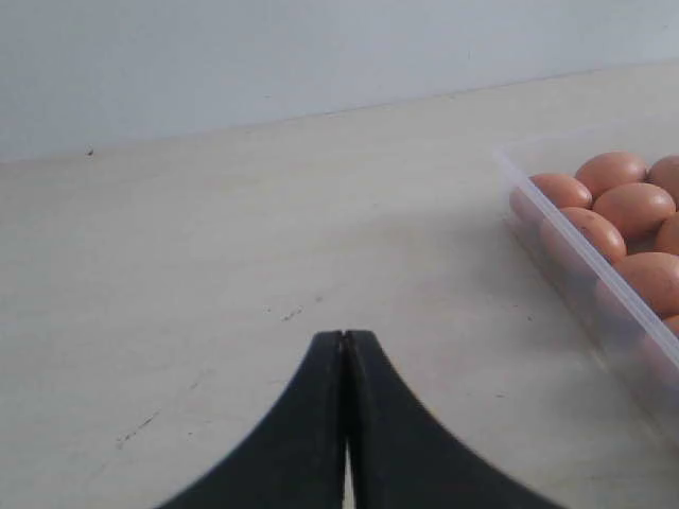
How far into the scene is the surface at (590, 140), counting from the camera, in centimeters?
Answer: 43.1
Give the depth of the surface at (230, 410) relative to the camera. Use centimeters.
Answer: 31.1
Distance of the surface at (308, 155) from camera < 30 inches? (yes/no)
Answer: Yes.
